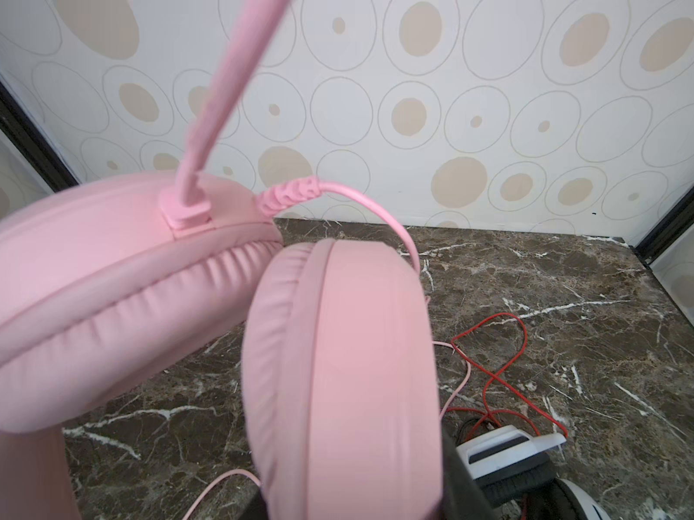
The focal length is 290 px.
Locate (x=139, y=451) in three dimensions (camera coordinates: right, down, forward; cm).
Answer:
(-24.4, 21.2, 36.7)

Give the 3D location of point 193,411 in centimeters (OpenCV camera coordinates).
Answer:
(-19.5, 18.2, 39.3)

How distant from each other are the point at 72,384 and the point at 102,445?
0.389 meters

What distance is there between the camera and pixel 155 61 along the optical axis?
462 millimetres

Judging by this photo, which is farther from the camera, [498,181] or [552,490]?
[498,181]

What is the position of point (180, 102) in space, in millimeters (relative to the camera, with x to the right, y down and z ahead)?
(-273, -244, 502)

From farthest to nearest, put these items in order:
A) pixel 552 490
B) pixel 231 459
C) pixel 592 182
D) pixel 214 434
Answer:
pixel 592 182, pixel 214 434, pixel 231 459, pixel 552 490

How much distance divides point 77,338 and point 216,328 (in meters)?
0.038

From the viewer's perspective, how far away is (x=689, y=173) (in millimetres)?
473

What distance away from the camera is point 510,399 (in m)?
0.384

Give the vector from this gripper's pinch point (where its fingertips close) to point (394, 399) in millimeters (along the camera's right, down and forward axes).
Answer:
(4, -23, -36)

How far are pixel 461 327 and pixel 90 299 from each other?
0.457 metres

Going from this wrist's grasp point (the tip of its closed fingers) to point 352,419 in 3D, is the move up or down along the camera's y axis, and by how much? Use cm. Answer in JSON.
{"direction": "up", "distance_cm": 2.0}

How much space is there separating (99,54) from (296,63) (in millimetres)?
296

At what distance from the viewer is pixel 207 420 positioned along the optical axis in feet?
1.263

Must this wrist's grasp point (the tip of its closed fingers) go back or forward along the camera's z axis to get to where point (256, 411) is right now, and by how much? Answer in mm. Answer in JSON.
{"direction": "back", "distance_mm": 29}

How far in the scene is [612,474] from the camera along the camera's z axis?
325mm

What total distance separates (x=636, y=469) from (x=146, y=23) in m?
0.839

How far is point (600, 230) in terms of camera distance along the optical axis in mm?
579

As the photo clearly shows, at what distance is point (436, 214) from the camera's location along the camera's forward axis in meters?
0.600

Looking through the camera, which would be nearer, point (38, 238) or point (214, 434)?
point (38, 238)

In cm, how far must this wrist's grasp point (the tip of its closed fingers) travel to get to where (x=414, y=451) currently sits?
4.2

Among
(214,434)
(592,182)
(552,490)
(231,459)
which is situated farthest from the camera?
(592,182)

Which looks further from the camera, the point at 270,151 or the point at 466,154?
the point at 270,151

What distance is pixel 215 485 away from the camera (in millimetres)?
76

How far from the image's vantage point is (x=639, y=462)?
0.331m
